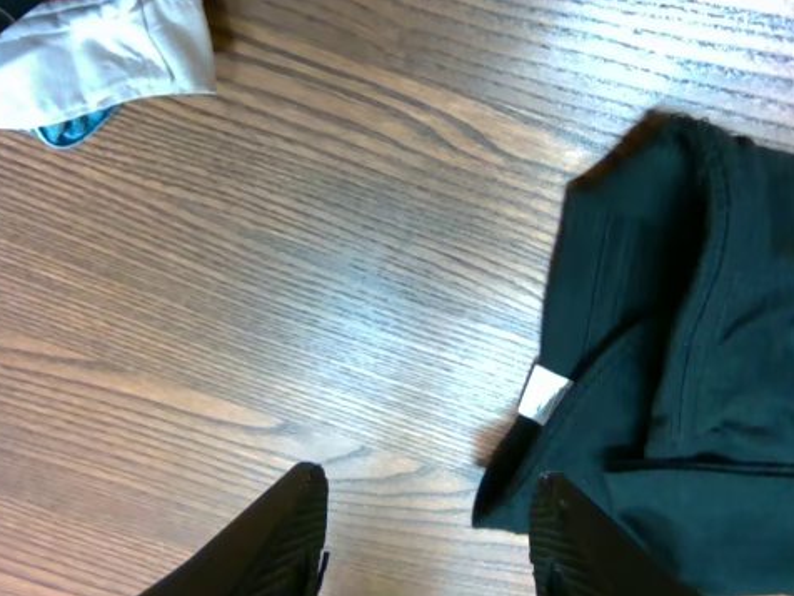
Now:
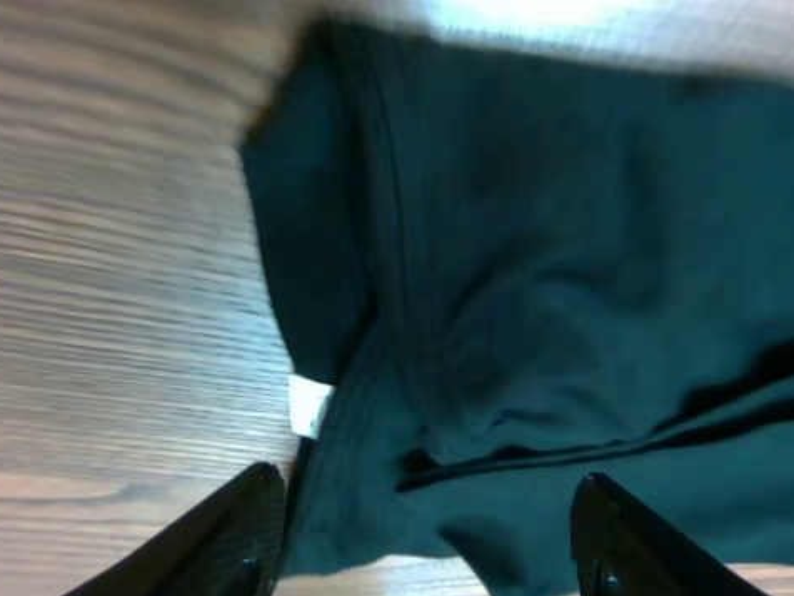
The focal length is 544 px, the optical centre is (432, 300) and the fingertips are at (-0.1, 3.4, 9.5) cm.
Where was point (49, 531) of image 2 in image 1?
[214, 448]
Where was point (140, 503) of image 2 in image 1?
[287, 438]
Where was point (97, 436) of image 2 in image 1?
[276, 378]
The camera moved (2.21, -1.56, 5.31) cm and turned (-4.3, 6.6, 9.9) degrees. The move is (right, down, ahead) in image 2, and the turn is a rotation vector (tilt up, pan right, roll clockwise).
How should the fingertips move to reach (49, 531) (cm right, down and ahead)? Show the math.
Match in image 1: (214, 448)
Lens distortion: small
Without the rotation = (214, 448) rotated by (4.3, -6.6, -9.9) degrees = (170, 453)
Shift in x = 170 - 49 = 121 px
Pixels from centre = 170 - 432 = -262 px
Depth = (focal length × move right - pixels from centre × move ahead) / shift = (544 × 2.21 - (-262) × 5.31) / 121 = (1202.24 - (-1391.22)) / 121 = 2593.46 / 121 = 21.4 cm
Right of the camera ≈ -15.3 cm
Down from the camera ≈ 9.2 cm
Offset = (right, down, depth) - fingertips = (-15.3, 9.2, 21.4) - (-0.1, 3.4, 9.5) = (-15.2, 5.8, 11.9) cm
Between the fingers? no
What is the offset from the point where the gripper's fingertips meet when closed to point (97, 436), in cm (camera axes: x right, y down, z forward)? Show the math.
Match in image 1: (276, 378)
Lens distortion: small
Without the rotation = (276, 378) rotated by (4.3, -6.6, -9.9) degrees = (221, 371)
Shift in x = 221 - 97 = 124 px
Pixels from centre = 221 - 432 = -211 px
Depth = (focal length × move right - pixels from centre × move ahead) / shift = (544 × 2.21 - (-211) × 5.31) / 124 = (1202.24 - (-1120.41)) / 124 = 2322.65 / 124 = 18.7 cm
Right of the camera = (x - centre x) × depth / focal length = (97 - 432) × 18.7 / 544 = -11.5 cm
Down from the camera = (y - centre y) × depth / focal length = (436 - 300) × 18.7 / 544 = 4.7 cm
Offset = (right, down, depth) - fingertips = (-11.5, 4.7, 18.7) - (-0.1, 3.4, 9.5) = (-11.4, 1.3, 9.2) cm
Between the fingers? no
